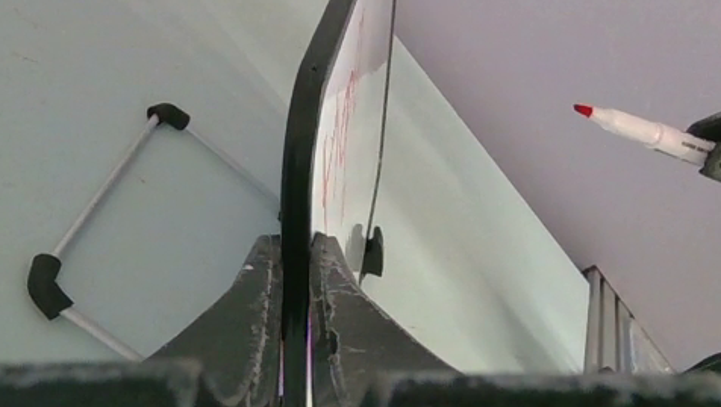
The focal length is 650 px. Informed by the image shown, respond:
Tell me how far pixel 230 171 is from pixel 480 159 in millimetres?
427

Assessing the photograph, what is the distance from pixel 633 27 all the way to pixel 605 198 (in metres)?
0.20

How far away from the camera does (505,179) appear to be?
0.78 meters

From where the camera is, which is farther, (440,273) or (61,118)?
(440,273)

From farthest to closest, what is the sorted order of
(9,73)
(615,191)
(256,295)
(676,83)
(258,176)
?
1. (615,191)
2. (676,83)
3. (258,176)
4. (9,73)
5. (256,295)

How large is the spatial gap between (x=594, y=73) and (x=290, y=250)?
0.71m

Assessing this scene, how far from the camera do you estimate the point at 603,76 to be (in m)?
0.76

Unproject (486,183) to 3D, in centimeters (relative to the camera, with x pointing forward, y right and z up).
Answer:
(72.4, 13.6, 2.3)

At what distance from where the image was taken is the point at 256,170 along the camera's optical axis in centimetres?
40.8

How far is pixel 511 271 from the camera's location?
63.5cm

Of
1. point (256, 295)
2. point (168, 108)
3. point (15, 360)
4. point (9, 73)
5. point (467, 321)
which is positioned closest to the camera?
point (256, 295)

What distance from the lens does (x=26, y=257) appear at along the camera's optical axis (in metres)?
0.25

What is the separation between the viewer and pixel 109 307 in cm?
27.0

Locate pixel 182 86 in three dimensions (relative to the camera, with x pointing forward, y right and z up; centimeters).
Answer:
(39.6, -11.2, 7.3)

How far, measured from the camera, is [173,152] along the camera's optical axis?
356 mm

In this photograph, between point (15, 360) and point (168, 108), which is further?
point (168, 108)

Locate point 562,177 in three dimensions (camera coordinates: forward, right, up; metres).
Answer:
(0.809, 0.242, 0.032)

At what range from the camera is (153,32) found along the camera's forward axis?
405 millimetres

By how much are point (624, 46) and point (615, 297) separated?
0.988 feet

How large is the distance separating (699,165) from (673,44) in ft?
1.75

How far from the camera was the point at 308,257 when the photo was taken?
0.12 meters

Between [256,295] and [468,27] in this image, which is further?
[468,27]

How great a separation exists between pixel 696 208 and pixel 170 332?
67.7 cm
